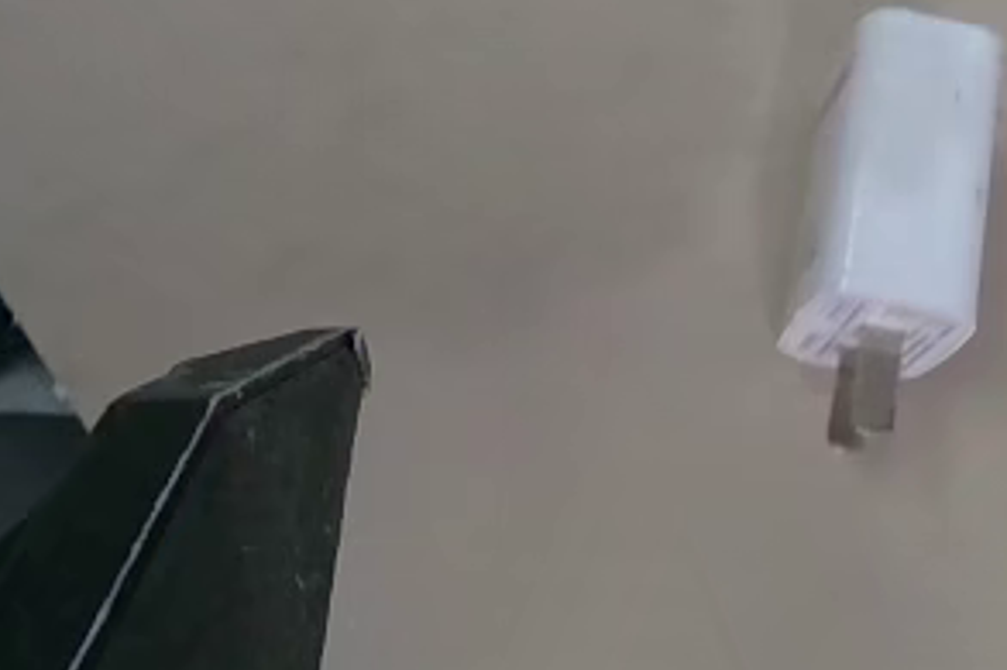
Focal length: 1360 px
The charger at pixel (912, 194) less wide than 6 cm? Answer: yep
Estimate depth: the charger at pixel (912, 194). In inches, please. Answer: approx. 7.4 in
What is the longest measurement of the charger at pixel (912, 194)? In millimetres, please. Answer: approx. 63 mm
